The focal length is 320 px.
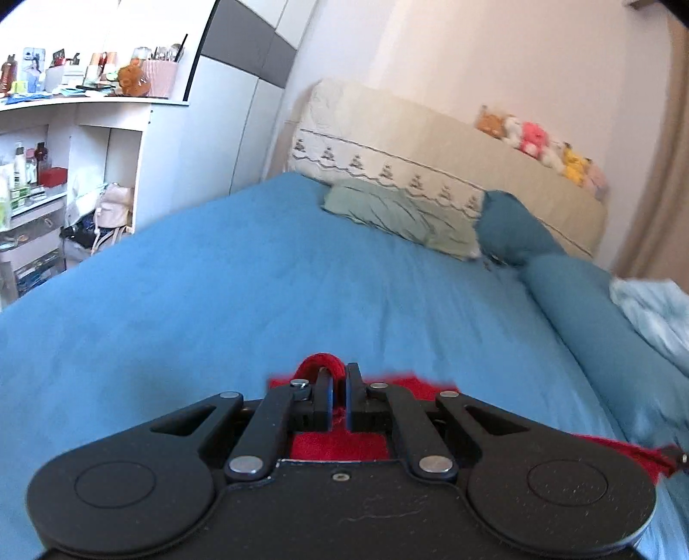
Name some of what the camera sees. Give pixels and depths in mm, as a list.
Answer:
- blue bed (215, 301): 494 mm

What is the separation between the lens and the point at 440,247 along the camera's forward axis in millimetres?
1175

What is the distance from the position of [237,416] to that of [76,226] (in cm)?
109.0

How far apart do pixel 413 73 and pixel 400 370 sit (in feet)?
5.291

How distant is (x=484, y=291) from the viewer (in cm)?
96.5

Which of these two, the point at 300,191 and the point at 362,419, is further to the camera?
the point at 300,191

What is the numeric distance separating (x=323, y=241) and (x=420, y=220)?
19.74 inches

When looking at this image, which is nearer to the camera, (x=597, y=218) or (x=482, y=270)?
(x=482, y=270)

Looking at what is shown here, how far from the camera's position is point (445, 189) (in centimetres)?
146.6

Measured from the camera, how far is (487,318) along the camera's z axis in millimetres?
786

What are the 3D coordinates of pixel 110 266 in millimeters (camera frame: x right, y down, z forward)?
(-402, -59, 443)

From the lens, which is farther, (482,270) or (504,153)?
(504,153)

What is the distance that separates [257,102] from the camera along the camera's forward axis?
3.989 feet

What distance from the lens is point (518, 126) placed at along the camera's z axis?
132.6 centimetres

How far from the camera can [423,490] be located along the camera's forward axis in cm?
5.4

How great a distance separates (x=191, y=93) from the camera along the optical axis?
2.476ft

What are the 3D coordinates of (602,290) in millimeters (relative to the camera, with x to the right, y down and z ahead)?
(859, -34, 798)
